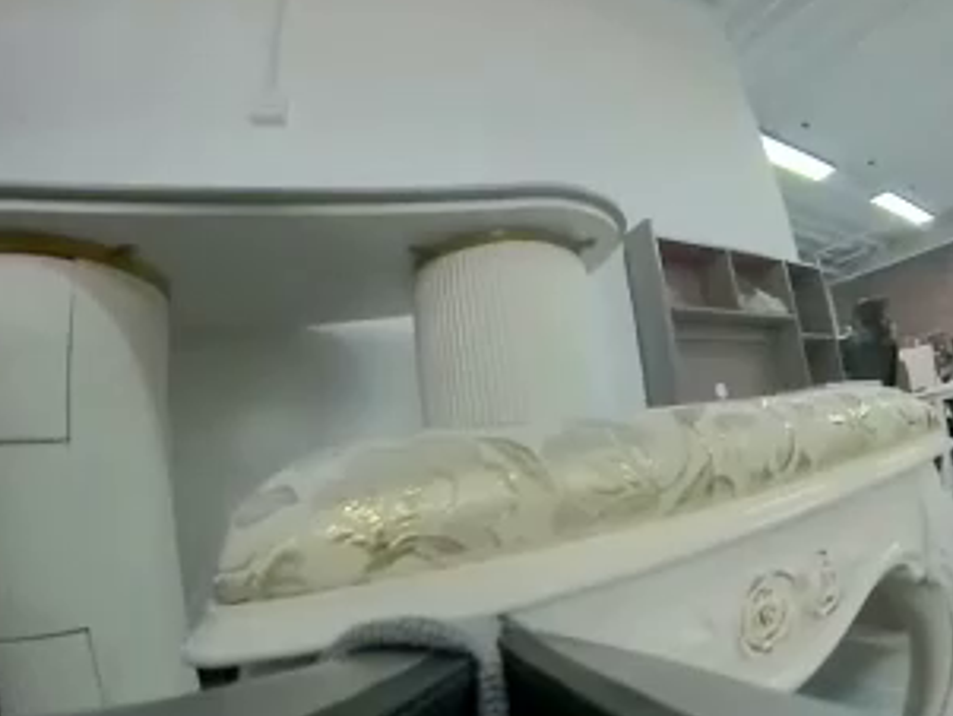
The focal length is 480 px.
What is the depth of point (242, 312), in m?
0.84
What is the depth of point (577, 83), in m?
1.46
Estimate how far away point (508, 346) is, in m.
0.64
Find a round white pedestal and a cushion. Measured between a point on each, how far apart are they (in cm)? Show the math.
Round white pedestal: at (501, 312), depth ≈ 63.9 cm
Cushion: at (444, 498), depth ≈ 10.6 cm
Difference in the image plane ≈ 13.7 cm
Depth difference = 63.9 − 10.6 = 53.3 cm
Total distance = √(difference in the image plane² + depth difference²) = √(13.7² + 53.3²) = 55.0 cm
